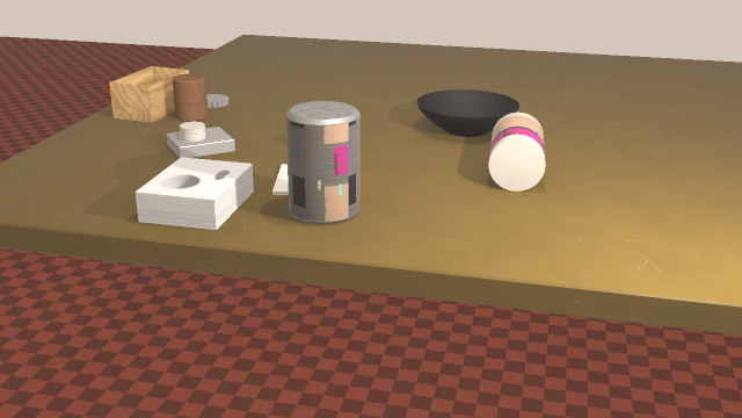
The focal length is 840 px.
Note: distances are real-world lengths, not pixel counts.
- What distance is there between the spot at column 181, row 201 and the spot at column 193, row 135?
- 22.6 cm.
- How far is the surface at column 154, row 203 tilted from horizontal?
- 90 deg.
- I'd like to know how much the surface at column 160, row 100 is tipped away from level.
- 90 deg.
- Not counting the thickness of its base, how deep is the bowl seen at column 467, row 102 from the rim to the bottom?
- 3.2 cm.
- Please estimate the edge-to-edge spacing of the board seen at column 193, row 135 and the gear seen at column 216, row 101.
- 14.1 cm.
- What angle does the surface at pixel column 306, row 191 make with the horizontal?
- 90 deg.
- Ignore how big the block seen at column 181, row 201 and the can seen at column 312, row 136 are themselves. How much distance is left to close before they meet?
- 5.4 cm.
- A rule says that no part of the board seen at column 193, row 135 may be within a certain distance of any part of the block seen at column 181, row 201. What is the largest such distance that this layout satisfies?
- 8.9 cm.
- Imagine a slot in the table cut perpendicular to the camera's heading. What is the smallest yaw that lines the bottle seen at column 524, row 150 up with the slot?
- 80 deg.
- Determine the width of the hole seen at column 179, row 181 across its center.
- 4.2 cm.
